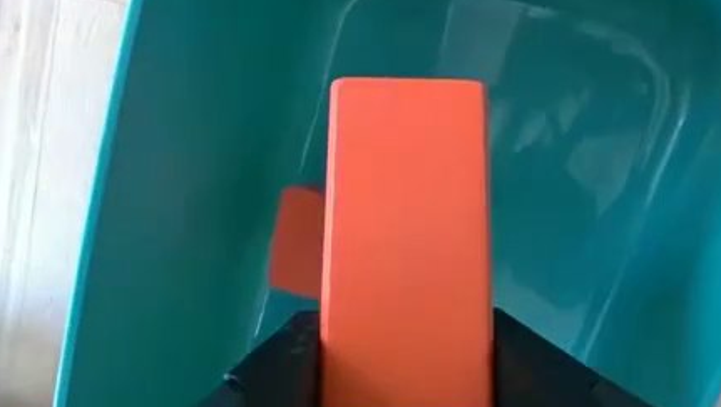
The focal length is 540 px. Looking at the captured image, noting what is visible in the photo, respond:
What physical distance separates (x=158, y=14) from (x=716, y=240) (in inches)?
6.00

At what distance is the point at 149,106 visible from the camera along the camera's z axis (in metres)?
0.117

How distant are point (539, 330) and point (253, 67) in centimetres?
12.1

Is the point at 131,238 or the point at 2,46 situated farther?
the point at 2,46

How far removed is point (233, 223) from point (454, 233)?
9.3cm

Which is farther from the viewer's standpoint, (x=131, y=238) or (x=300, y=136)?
(x=300, y=136)

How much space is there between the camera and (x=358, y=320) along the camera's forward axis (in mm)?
89

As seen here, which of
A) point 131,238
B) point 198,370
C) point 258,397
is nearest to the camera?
point 258,397

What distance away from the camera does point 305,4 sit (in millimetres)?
170

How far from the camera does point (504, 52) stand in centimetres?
17.1

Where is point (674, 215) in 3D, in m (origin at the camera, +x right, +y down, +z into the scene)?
(0.094, 0.004, 0.164)

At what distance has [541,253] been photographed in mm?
174

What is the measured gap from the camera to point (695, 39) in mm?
157

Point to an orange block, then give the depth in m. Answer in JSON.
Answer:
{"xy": [407, 257], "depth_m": 0.091}

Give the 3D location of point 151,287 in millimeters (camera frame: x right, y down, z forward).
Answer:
(-53, 21, 134)

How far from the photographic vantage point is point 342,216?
94 millimetres

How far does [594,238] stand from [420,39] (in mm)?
83

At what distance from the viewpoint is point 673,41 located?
0.529ft
